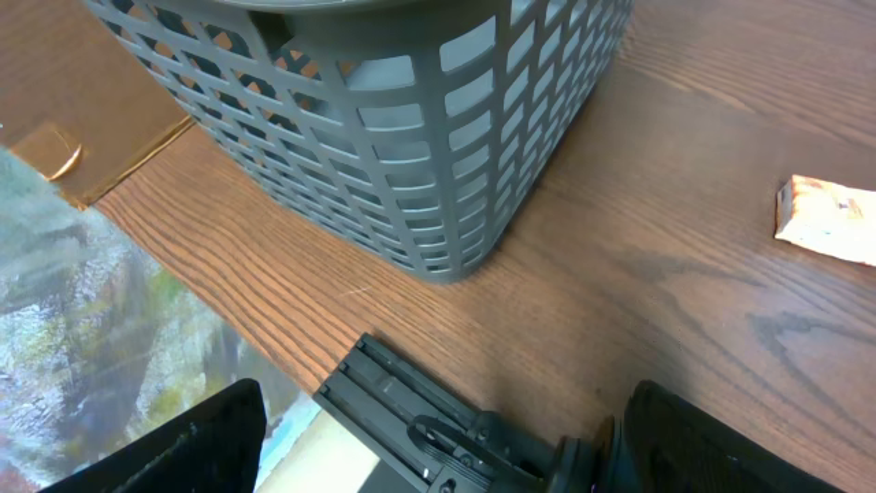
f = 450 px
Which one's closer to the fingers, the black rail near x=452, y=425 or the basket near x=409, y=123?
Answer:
the basket
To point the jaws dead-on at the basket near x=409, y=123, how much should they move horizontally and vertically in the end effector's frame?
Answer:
left: 0.012 m, up: 0.037 m
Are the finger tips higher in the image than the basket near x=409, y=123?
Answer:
no
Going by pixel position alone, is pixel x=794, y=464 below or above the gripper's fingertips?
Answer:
below
